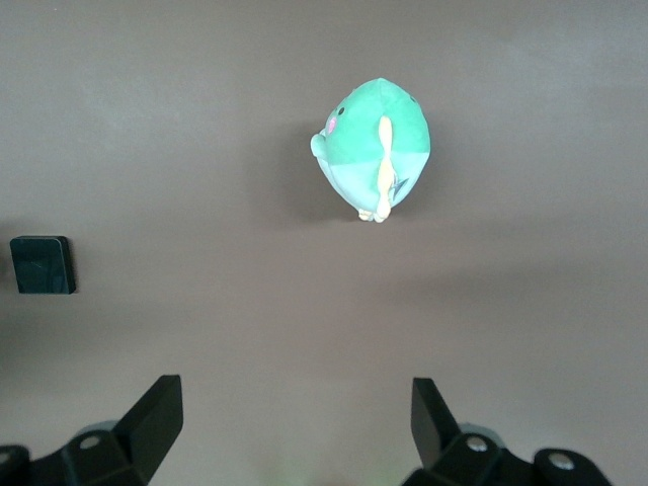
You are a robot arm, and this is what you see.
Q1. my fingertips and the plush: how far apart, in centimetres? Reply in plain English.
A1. The plush is 24.6 cm away.

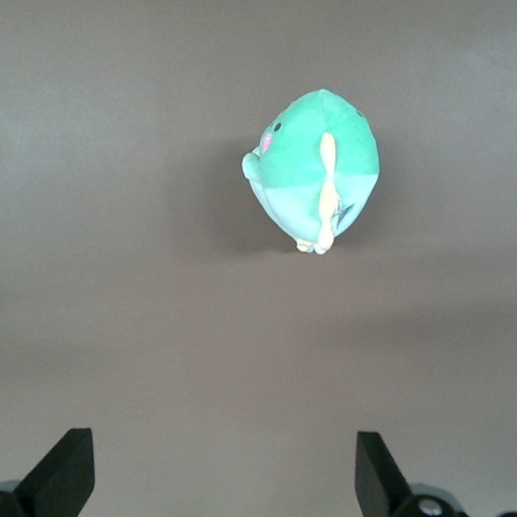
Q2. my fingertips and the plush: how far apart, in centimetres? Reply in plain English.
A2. The plush is 24.6 cm away.

